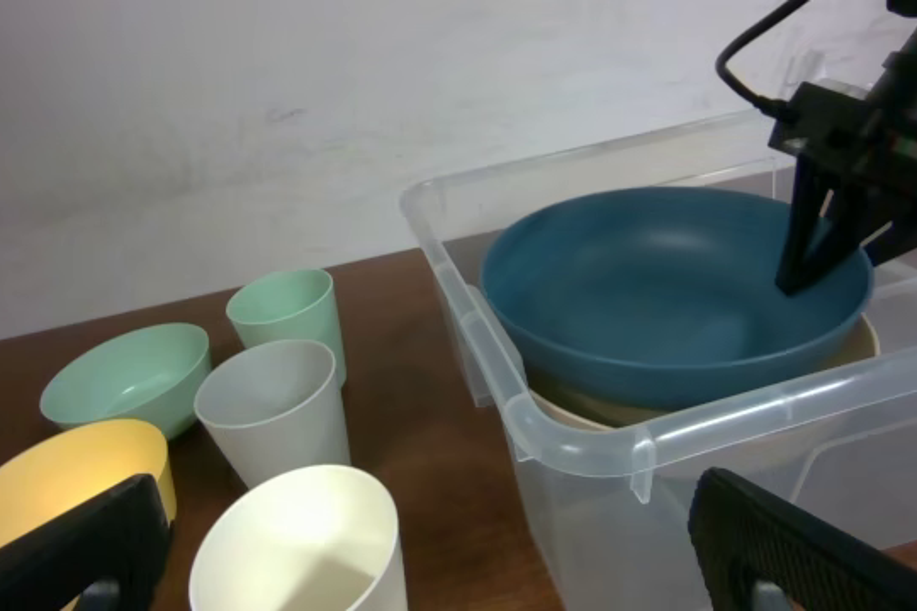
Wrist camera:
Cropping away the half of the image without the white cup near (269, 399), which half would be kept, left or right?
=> Left.
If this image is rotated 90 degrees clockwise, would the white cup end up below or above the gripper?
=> Above.
